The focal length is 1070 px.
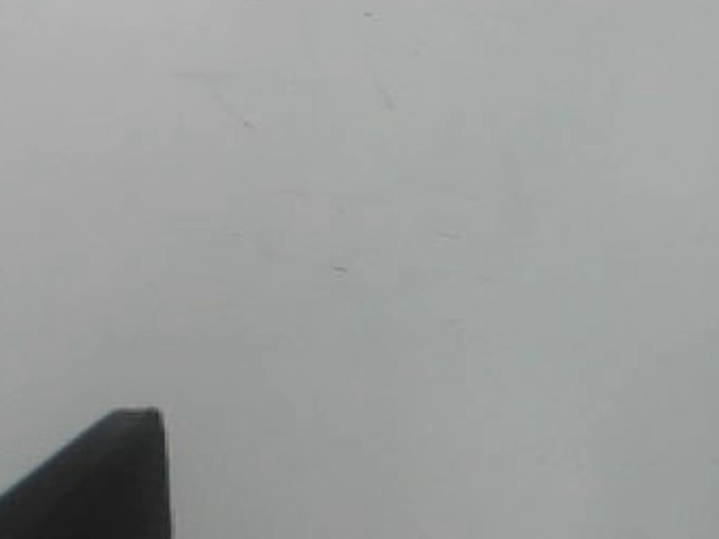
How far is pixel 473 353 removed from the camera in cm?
37.6

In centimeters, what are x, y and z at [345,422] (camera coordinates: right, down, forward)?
(-0.4, 5.2, 36.8)

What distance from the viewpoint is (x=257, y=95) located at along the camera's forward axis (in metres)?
0.452

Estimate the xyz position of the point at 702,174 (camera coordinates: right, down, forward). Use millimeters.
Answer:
(134, -37, 406)

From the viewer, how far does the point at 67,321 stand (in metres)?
0.403

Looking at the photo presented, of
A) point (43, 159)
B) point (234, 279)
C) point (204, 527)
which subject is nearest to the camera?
point (204, 527)

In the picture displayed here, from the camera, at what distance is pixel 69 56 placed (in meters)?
0.475

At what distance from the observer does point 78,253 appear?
41.8 cm

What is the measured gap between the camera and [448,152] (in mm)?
425

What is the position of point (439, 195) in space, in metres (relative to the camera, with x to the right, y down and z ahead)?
(0.031, -0.029, 0.414)

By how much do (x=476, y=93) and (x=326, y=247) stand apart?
0.311 ft

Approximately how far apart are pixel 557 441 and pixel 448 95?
0.158 m

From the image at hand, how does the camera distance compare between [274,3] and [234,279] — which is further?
[274,3]

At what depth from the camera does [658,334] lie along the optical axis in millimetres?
371

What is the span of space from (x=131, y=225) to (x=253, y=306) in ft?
0.207

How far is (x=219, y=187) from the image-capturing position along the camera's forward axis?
1.405ft

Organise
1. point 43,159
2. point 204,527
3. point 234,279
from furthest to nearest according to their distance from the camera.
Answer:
1. point 43,159
2. point 234,279
3. point 204,527

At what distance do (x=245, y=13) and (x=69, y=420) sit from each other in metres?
0.197

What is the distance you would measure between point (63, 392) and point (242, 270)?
2.92 inches

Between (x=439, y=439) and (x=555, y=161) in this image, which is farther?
(x=555, y=161)

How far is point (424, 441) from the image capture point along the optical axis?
0.361 m

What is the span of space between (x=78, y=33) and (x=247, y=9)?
7.4 cm
